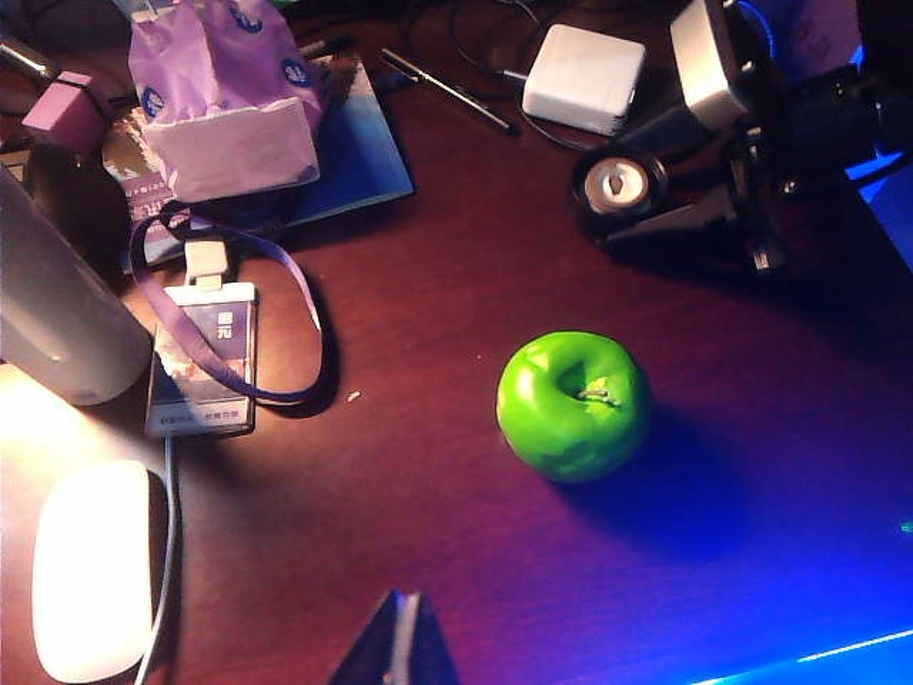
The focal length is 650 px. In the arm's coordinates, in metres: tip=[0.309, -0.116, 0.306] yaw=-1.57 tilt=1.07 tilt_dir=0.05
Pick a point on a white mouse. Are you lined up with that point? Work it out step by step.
White mouse: pixel (93, 570)
Going straight down, the gripper lands: below the image
Gap right in the image ≈ -0.206 m
Gap up in the image ≈ 0.060 m
Image right, in the arm's axes = (cos(yaw), sin(yaw)) = (cos(-1.57), sin(-1.57)) = (0.001, -1.000)
Image up, in the arm's axes = (-sin(yaw), cos(yaw)) = (1.000, 0.001)
Move = gap right * image right + gap up * image up = -0.206 * (0.001, -1.000) + 0.060 * (1.000, 0.001) = (0.060, 0.206) m
New position = tip + move = (0.309, -0.116) + (0.060, 0.206) = (0.369, 0.090) m
Distance to move = sqrt(0.060^2 + 0.206^2) = 0.215 m
Lined up (within 0.02 m)? 0.215 >= 0.02, so no
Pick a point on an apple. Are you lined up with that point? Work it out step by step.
Apple: pixel (572, 388)
Going straight down, the gripper lands: below the image
Gap right in the image ≈ 0.045 m
Gap up in the image ≈ 0.133 m
Image right, in the arm's axes = (cos(yaw), sin(yaw)) = (cos(-1.57), sin(-1.57)) = (0.001, -1.000)
Image up, in the arm's axes = (-sin(yaw), cos(yaw)) = (1.000, 0.001)
Move = gap right * image right + gap up * image up = 0.045 * (0.001, -1.000) + 0.133 * (1.000, 0.001) = (0.133, -0.045) m
New position = tip + move = (0.309, -0.116) + (0.133, -0.045) = (0.442, -0.161) m
Distance to move = sqrt(0.133^2 + (-0.045)^2) = 0.140 m
Lined up (within 0.02 m)? 0.140 >= 0.02, so no
